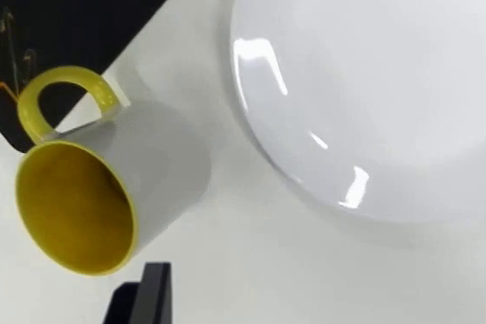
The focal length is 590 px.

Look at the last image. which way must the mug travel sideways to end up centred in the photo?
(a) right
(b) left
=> a
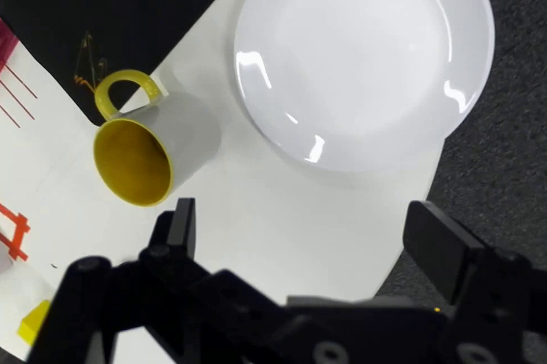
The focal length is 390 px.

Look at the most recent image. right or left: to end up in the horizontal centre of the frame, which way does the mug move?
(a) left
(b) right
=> b
